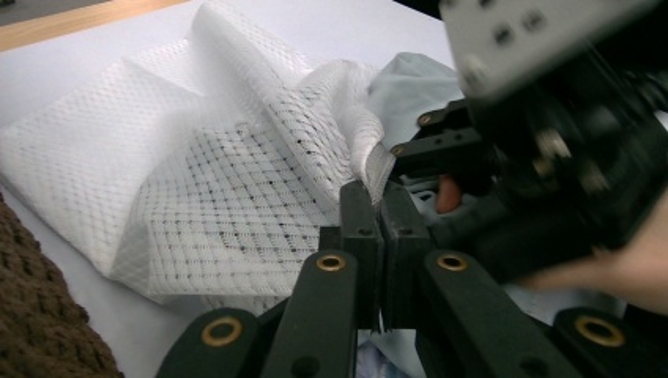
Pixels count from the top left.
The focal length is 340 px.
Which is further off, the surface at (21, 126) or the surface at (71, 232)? The surface at (21, 126).
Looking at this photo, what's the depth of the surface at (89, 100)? 10.8 inches.
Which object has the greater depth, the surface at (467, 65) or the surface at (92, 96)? The surface at (92, 96).
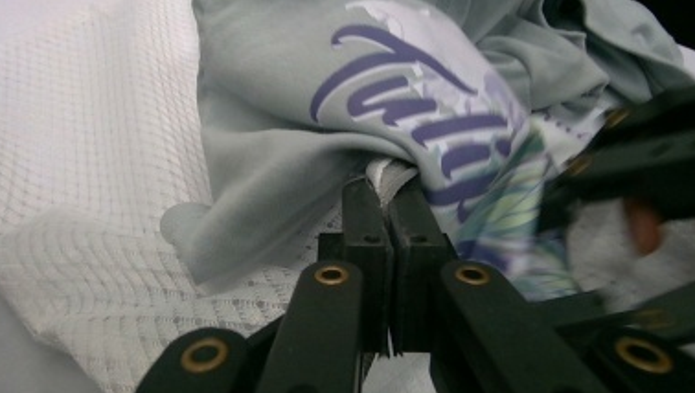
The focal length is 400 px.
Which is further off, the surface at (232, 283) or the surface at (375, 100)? The surface at (232, 283).
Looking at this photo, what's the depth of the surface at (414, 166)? 4.0 inches.
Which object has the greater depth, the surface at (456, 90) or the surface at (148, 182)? The surface at (148, 182).
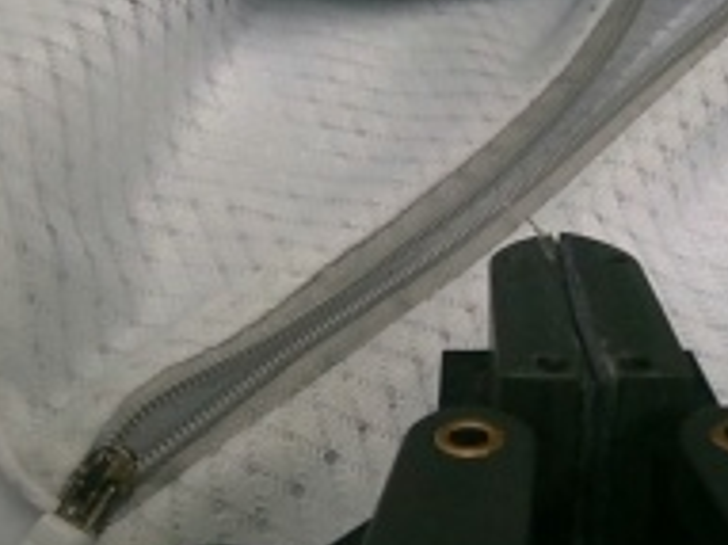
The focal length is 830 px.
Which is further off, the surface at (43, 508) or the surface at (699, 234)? The surface at (699, 234).
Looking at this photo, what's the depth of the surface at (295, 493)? 4.8 inches.
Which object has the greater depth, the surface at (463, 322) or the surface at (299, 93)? The surface at (299, 93).
